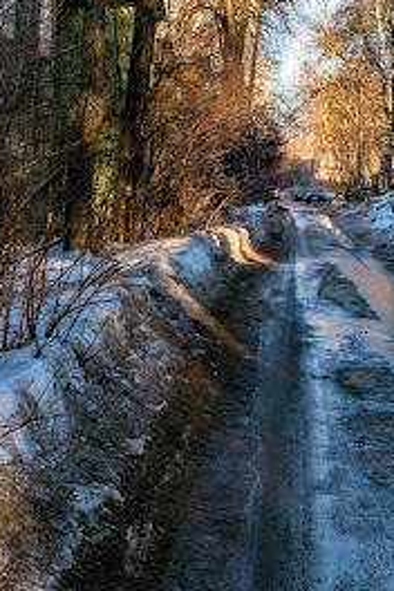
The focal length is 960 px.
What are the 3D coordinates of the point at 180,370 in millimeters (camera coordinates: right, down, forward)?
(-127, 567, 7754)

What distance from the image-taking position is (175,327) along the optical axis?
903cm

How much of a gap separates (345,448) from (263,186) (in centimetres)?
2788

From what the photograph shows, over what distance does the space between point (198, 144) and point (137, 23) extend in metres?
2.78

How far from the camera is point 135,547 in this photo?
4538mm

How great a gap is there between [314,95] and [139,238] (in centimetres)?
3895

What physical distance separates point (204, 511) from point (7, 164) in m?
2.29

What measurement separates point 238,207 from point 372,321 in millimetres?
17911

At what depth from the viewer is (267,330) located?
11.2 meters

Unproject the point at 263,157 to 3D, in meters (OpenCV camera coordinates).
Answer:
(2.11, -4.39, 30.37)

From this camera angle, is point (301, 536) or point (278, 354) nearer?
point (301, 536)

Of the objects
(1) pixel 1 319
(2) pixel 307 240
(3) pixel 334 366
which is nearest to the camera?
(1) pixel 1 319

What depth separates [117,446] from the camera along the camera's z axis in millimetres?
5478

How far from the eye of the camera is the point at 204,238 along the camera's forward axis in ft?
52.4

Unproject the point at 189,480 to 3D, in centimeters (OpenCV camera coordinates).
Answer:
(-4, 101, 561)

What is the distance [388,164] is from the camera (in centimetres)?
5950

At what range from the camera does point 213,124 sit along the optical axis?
1696cm

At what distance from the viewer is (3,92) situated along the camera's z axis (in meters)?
6.69

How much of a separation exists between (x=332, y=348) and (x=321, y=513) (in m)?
4.94

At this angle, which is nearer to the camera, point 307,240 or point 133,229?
point 133,229

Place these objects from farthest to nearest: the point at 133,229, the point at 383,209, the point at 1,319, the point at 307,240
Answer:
the point at 383,209 → the point at 307,240 → the point at 133,229 → the point at 1,319

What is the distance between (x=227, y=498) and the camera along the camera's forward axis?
5403 mm
